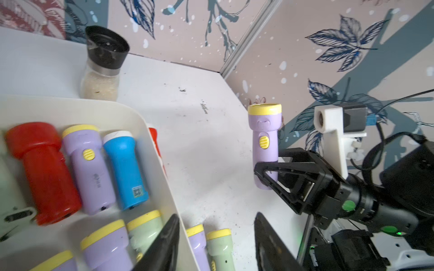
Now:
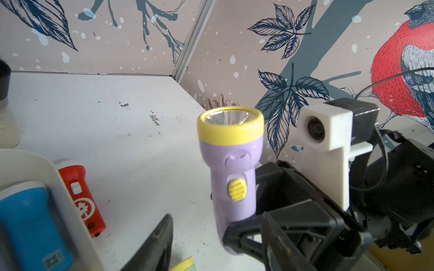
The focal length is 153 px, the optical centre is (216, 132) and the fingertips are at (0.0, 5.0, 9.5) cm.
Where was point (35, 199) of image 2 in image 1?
[129, 145]
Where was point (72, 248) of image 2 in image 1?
[148, 188]
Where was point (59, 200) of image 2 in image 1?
[143, 150]
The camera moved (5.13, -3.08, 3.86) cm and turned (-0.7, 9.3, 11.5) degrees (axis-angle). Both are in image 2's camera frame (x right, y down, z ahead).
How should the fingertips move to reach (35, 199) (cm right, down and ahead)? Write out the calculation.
Same point in image 1: (129, 145)
Lens distortion: small
With the camera's turn undone = (129, 145) rotated by (0.7, -9.3, -11.5) degrees = (98, 166)
Parallax in x = 98 - 35 = 63 px
Pixels from centre = 98 - 216 = -118 px
Depth = (focal length * move right - pixels from centre * move ahead) / parallax = (153 * 5.13 - (-118) * 3.86) / 63 = (784.89 - (-455.48)) / 63 = 1240.37 / 63 = 19.7 cm
Right of the camera: about -23.4 cm
Down from the camera: about 8.2 cm
From the fingertips = (right, down, depth) - fingertips = (-23.4, 8.2, 19.7) - (0.0, 5.0, 9.5) = (-23.4, 3.2, 10.2) cm
Between the fingers? no
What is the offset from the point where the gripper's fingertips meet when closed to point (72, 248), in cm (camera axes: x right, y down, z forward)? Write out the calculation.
Same point in image 1: (148, 188)
Lens distortion: small
With the camera's turn undone = (148, 188) rotated by (0.7, -9.3, -11.5) degrees = (130, 207)
Parallax in x = 130 - 72 = 58 px
Pixels from centre = 130 - 216 = -86 px
Depth = (focal length * move right - pixels from centre * move ahead) / parallax = (153 * 5.13 - (-86) * 3.86) / 58 = (784.89 - (-331.96)) / 58 = 1116.85 / 58 = 19.3 cm
Right of the camera: about -18.2 cm
Down from the camera: about 13.8 cm
From the fingertips = (right, down, depth) - fingertips = (-18.2, 13.8, 19.3) - (0.0, 5.0, 9.5) = (-18.2, 8.8, 9.8) cm
Between the fingers? no
